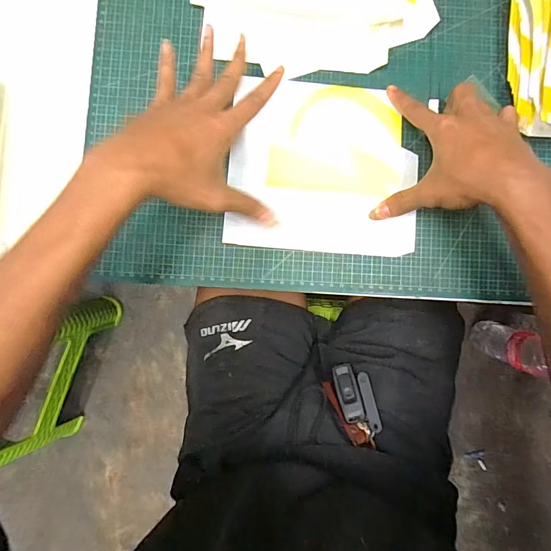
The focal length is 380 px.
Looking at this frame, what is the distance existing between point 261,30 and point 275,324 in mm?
342

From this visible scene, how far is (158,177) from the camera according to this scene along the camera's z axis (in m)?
0.281

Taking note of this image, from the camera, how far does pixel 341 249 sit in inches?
15.17

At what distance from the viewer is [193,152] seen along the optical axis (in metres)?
0.292

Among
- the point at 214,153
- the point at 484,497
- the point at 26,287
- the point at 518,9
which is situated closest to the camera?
the point at 26,287

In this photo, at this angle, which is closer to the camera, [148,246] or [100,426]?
[148,246]

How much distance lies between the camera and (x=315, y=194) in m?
0.390

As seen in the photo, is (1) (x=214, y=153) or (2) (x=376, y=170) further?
(2) (x=376, y=170)

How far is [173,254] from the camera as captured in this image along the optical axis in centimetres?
39.2

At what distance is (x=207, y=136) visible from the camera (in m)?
0.300

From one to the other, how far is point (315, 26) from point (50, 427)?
3.376 ft

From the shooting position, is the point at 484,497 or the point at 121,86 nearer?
the point at 121,86

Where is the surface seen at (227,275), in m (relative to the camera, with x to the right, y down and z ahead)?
(-0.047, -0.001, 0.389)

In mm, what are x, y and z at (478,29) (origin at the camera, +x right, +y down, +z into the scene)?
(220, -267, 378)

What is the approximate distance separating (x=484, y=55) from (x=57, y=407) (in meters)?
1.087

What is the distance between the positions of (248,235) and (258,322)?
14.7 centimetres

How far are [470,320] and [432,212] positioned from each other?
787 mm

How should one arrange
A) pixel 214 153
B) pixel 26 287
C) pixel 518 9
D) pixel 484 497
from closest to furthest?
1. pixel 26 287
2. pixel 214 153
3. pixel 518 9
4. pixel 484 497

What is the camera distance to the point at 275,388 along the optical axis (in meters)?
0.471

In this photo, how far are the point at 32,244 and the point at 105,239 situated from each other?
0.044 m

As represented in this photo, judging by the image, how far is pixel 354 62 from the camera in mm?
379

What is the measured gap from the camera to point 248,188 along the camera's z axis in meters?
0.382

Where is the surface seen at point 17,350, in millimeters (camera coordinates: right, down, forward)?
(-174, 49, 278)
